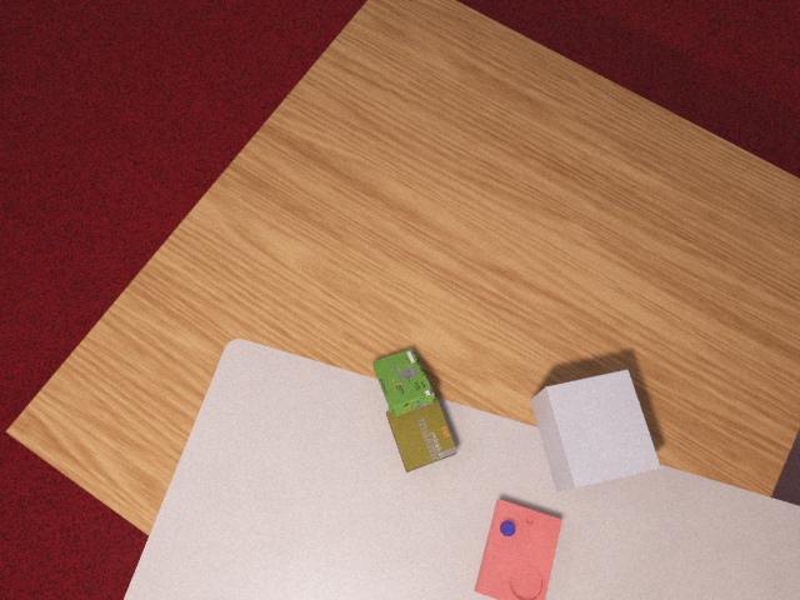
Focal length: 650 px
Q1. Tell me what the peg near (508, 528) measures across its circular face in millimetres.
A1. 15 mm

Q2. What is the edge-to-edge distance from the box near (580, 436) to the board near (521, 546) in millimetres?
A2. 27 mm

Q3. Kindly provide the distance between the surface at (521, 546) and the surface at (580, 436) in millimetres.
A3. 130 mm

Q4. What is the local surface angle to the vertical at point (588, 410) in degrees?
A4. 90 degrees

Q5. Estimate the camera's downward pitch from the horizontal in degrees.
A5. 71 degrees

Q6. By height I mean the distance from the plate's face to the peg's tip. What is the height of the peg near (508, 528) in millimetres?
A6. 6 mm

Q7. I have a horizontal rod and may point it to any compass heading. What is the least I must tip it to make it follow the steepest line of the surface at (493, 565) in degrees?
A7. 0 degrees

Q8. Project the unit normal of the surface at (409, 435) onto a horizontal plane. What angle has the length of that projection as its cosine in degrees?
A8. 90 degrees

